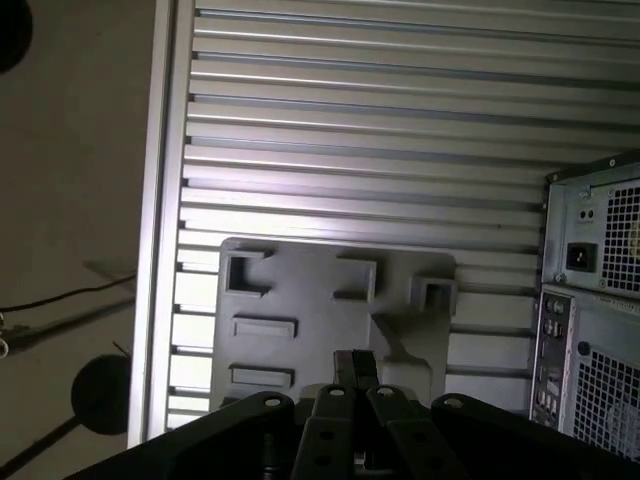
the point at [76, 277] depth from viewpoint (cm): 118.6
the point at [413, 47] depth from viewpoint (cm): 36.2
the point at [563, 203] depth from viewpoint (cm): 35.2
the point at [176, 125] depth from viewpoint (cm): 36.8
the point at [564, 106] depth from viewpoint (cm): 36.2
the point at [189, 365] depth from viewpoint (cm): 37.3
